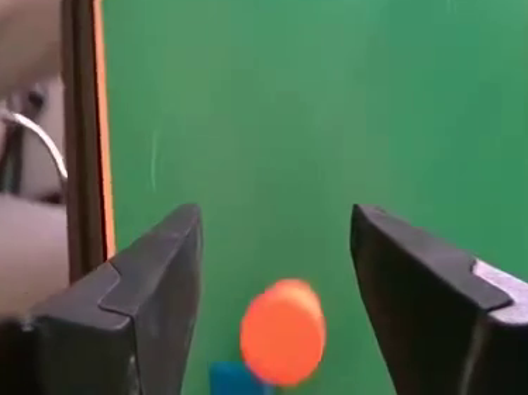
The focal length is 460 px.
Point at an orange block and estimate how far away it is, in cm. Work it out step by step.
Position in the image: (283, 329)
Endpoints: (240, 333), (325, 333)
Size in the image = 325 - 240 = 85 px
Physical size ≈ 3.0 cm
Depth = focal length × physical size / size in the image = 460 × 3.0 / 85 = 16.2 cm
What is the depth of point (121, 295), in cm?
6.4
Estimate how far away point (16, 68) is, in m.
0.360
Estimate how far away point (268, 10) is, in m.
0.257
